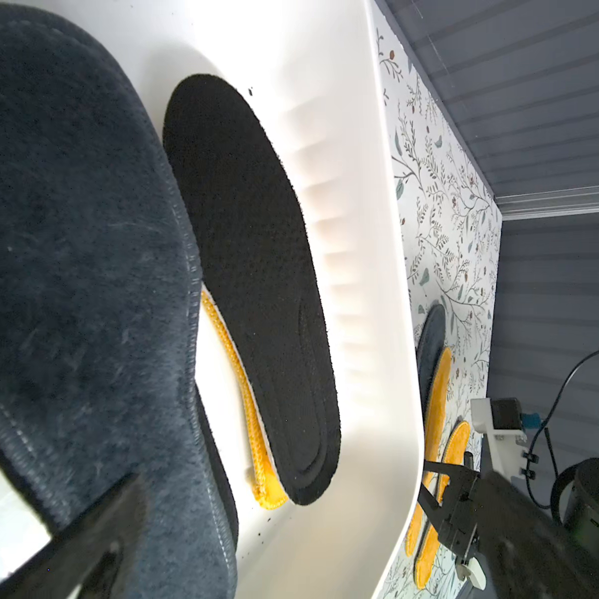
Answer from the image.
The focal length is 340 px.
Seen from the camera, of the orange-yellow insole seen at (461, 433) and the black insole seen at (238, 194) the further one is the orange-yellow insole.
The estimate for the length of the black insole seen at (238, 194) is 23.4 centimeters.
